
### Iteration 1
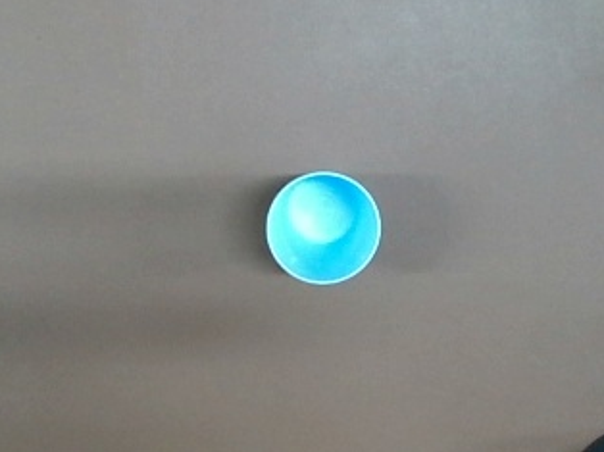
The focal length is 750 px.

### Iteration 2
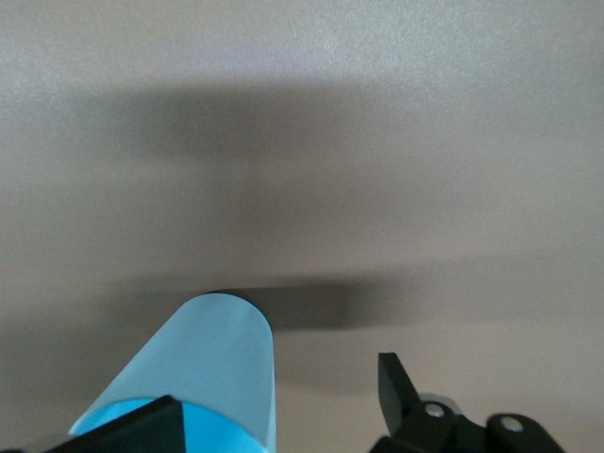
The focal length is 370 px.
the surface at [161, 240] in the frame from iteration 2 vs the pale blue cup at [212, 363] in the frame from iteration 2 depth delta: 46 mm
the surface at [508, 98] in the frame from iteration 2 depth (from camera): 156 mm
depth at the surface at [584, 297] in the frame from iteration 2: 192 mm
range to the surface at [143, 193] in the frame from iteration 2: 176 mm
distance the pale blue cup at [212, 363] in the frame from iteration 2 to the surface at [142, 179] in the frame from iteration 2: 93 mm
